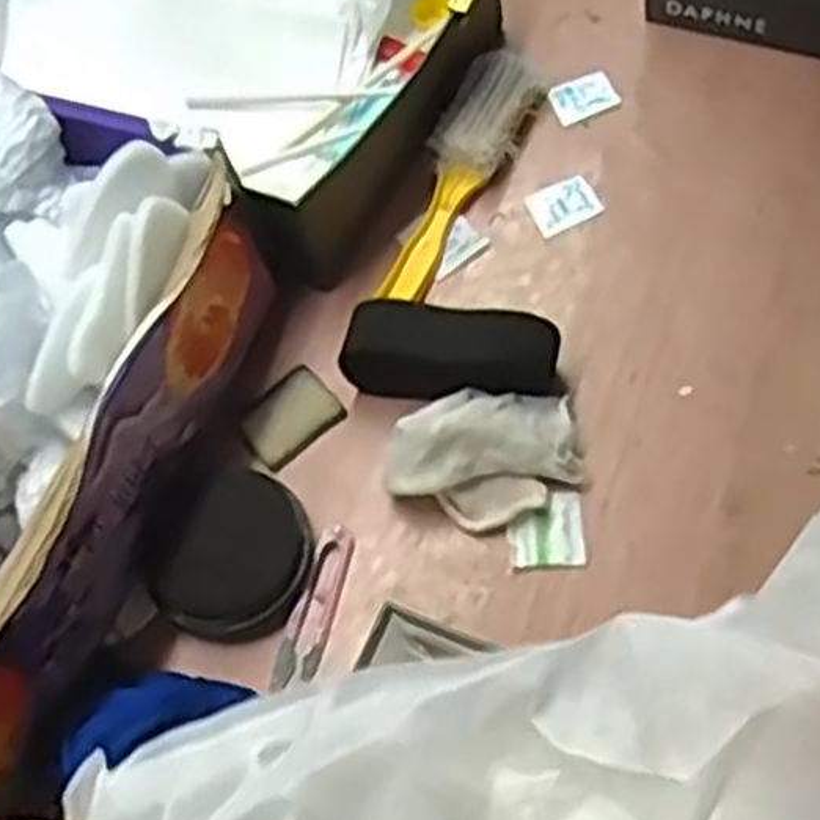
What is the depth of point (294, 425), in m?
0.73
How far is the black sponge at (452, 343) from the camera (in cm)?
71.8
